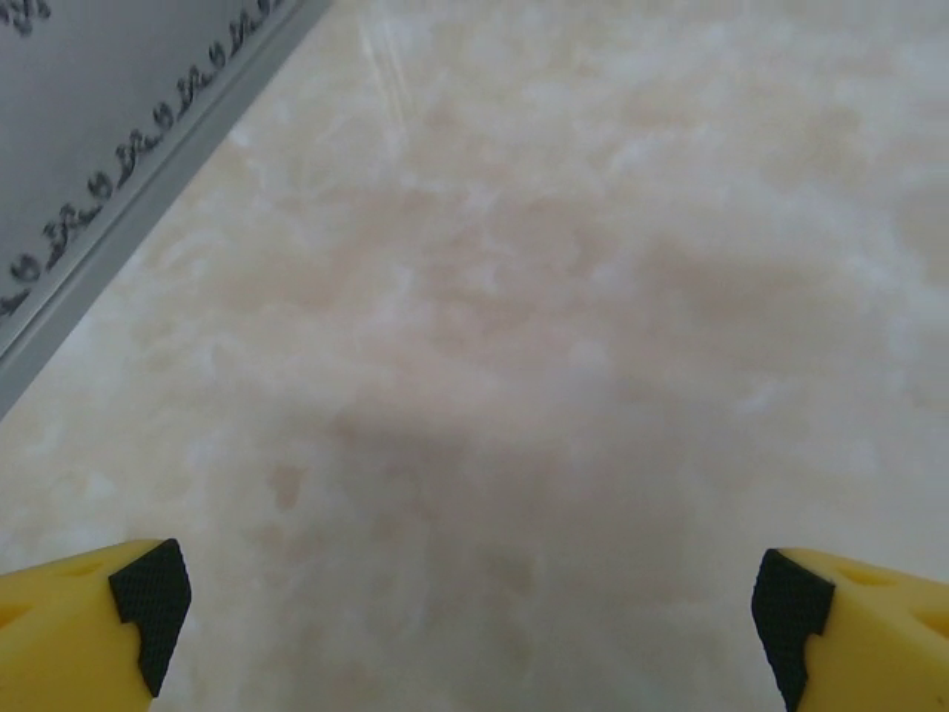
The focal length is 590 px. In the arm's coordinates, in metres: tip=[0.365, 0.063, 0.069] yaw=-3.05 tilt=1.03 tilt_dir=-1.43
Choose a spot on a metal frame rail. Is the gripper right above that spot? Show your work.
Metal frame rail: pixel (134, 193)
Where the gripper would land: (490, 629)
Error right in the image ≈ -0.190 m
Error up in the image ≈ 0.221 m
Image right, in the arm's axes = (cos(yaw), sin(yaw)) = (cos(-3.05), sin(-3.05)) = (-0.996, -0.091)
Image up, in the arm's axes = (-sin(yaw), cos(yaw)) = (0.091, -0.996)
Move = error right * image right + error up * image up = -0.190 * (-0.996, -0.091) + 0.221 * (0.091, -0.996) = (0.209, -0.203) m
Goal = tip + move = (0.365, 0.063) + (0.209, -0.203) = (0.574, -0.140) m
Distance to move = sqrt(0.209^2 + (-0.203)^2) = 0.291 m
Lined up (within 0.02 m)? 0.291 >= 0.02, so no
